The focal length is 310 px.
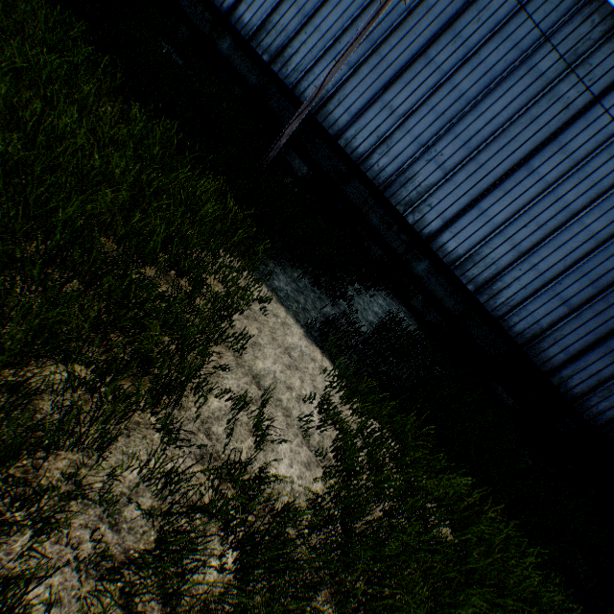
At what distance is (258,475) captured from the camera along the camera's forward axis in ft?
9.71

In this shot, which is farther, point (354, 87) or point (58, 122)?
point (354, 87)

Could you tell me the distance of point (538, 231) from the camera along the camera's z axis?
39.0 ft

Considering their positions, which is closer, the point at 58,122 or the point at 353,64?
the point at 58,122

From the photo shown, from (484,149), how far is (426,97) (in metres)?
3.06

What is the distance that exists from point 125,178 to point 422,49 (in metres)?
13.4

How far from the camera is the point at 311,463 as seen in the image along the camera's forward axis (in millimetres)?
3762

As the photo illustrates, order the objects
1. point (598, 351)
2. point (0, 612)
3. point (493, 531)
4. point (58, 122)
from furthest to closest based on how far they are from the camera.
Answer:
point (598, 351) > point (493, 531) > point (58, 122) > point (0, 612)

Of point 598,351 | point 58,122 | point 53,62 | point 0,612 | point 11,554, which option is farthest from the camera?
point 598,351

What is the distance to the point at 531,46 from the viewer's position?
1130cm

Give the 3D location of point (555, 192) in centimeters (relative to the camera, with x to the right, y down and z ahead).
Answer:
(943, -434, 1163)

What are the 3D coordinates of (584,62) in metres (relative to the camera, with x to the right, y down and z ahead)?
(9.99, -8.78, 11.04)

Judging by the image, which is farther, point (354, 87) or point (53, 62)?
point (354, 87)

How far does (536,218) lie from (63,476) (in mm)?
15050

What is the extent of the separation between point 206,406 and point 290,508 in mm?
1331

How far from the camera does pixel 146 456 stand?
2551 mm

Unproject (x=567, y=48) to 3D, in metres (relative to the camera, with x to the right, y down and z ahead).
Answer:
(9.41, -9.34, 11.09)

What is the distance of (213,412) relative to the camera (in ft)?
10.7

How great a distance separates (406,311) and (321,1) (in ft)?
42.6

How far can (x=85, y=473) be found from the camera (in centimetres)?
221

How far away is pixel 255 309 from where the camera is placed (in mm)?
5008

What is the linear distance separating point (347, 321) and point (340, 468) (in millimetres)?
3638

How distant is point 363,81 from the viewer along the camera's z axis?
12523 mm
